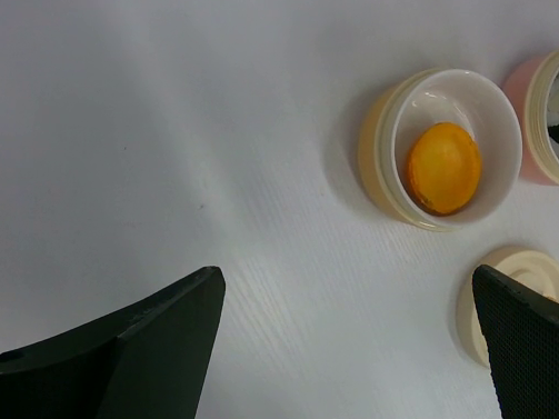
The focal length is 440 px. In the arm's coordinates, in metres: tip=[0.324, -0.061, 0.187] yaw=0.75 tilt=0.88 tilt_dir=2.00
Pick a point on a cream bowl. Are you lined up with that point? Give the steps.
Cream bowl: pixel (378, 155)
Spot straight below the gripper: (263, 238)
Offset right in the image ≈ 0.071 m
Offset up in the image ≈ 0.057 m
Image right, in the arm's axes = (cos(yaw), sin(yaw)) = (cos(0.75), sin(0.75)) = (0.732, 0.682)
Image up, in the arm's axes = (-sin(yaw), cos(yaw)) = (-0.682, 0.732)
Move = offset right × image right + offset up × image up = 0.071 × (0.732, 0.682) + 0.057 × (-0.682, 0.732) = (0.013, 0.090) m
Target = tip + move = (0.324, -0.061) + (0.013, 0.090) = (0.337, 0.029) m
Distance to move = √(0.013² + 0.090²) = 0.091 m
Lined up (within 0.02 m)? 0.091 ≥ 0.02, so no
